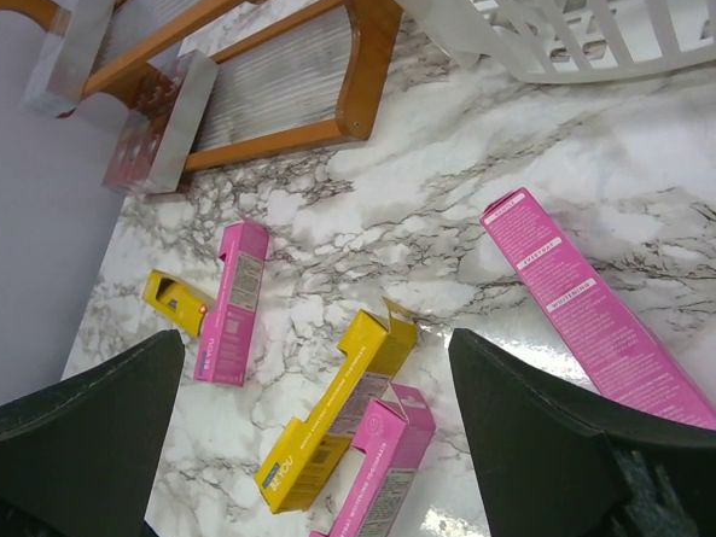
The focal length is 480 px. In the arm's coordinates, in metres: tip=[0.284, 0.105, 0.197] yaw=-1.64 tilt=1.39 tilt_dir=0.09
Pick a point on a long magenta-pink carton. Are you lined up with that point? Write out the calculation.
Long magenta-pink carton: at (228, 326)
Spot straight below the gripper: (531, 415)
Gap right in the picture ≈ -0.255 m
Gap up in the picture ≈ 0.112 m
Picture right, in the arm's axes = (cos(yaw), sin(yaw)) = (cos(-1.64), sin(-1.64)) = (-0.069, -0.998)
Picture up, in the arm's axes = (-sin(yaw), cos(yaw)) = (0.998, -0.069)
Move = gap right × picture right + gap up × picture up = -0.255 × (-0.069, -0.998) + 0.112 × (0.998, -0.069) = (0.129, 0.247) m
Target = tip + move = (0.284, 0.105) + (0.129, 0.247) = (0.413, 0.352) m
Length of the move = √(0.129² + 0.247²) = 0.279 m
Lined up (within 0.02 m)? 0.279 ≥ 0.02, so no
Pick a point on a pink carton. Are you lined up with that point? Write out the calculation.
Pink carton: at (623, 359)
Spot straight below the gripper: (531, 415)
Gap right in the picture ≈ 0.060 m
Gap up in the picture ≈ 0.013 m
Picture right, in the arm's axes = (cos(yaw), sin(yaw)) = (cos(-1.64), sin(-1.64)) = (-0.069, -0.998)
Picture up, in the arm's axes = (-sin(yaw), cos(yaw)) = (0.998, -0.069)
Move = gap right × picture right + gap up × picture up = 0.060 × (-0.069, -0.998) + 0.013 × (0.998, -0.069) = (0.009, -0.061) m
Target = tip + move = (0.284, 0.105) + (0.009, -0.061) = (0.293, 0.044) m
Length of the move = √(0.009² + (-0.061)²) = 0.062 m
Lined up (within 0.02 m)? 0.062 ≥ 0.02, so no
